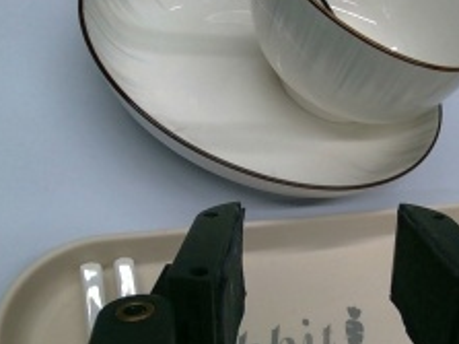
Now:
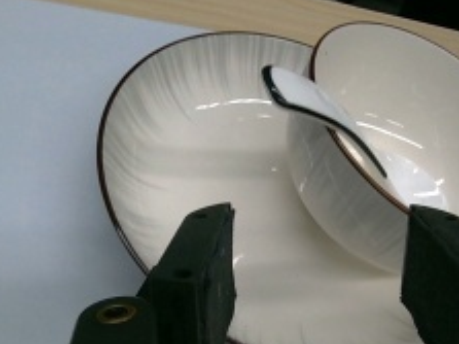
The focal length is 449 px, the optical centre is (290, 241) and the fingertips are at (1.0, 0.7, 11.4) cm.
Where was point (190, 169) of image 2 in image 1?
[167, 46]
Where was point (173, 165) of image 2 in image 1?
[151, 42]
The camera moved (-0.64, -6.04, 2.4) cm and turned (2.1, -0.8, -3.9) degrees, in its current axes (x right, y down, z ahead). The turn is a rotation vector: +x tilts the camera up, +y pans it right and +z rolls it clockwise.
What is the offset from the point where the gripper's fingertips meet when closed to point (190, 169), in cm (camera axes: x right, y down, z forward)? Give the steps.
Match in image 1: (167, 46)
Lens distortion: small
Without the rotation = (167, 46) rotated by (-2.1, 0.8, 3.9) degrees = (188, 58)
Shift in y = 58 - 169 = -111 px
Pixels from centre = 58 - 241 = -183 px
Depth = (focal length · move down - pixels from centre · move ahead) / shift = (449 · (-6.04) - (-183) · 2.4) / (-111) = (-2711.96 - (-439.2)) / (-111) = -2272.76 / (-111) = 20.5 cm
Right of the camera = (x - centre x) · depth / focal length = (190 - 290) · 20.5 / 449 = -4.6 cm
Down from the camera = (y - centre y) · depth / focal length = (169 - 241) · 20.5 / 449 = -3.3 cm
Offset = (right, down, depth) - fingertips = (-4.6, -3.3, 20.5) - (1.0, 0.7, 11.4) = (-5.6, -4.0, 9.1) cm
If I closed now, would that point be between the fingertips? no
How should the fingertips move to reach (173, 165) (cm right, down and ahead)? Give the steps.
Match in image 1: (151, 42)
Lens distortion: small
Without the rotation = (151, 42) rotated by (-2.1, 0.8, 3.9) degrees = (173, 54)
Shift in y = 54 - 165 = -111 px
Pixels from centre = 54 - 241 = -187 px
Depth = (focal length · move down - pixels from centre · move ahead) / shift = (449 · (-6.04) - (-187) · 2.4) / (-111) = (-2711.96 - (-448.8)) / (-111) = -2263.16 / (-111) = 20.4 cm
Right of the camera = (x - centre x) · depth / focal length = (173 - 290) · 20.4 / 449 = -5.3 cm
Down from the camera = (y - centre y) · depth / focal length = (165 - 241) · 20.4 / 449 = -3.5 cm
Offset = (right, down, depth) - fingertips = (-5.3, -3.5, 20.4) - (1.0, 0.7, 11.4) = (-6.3, -4.2, 9.0) cm
If I closed now, would that point be between the fingertips? no
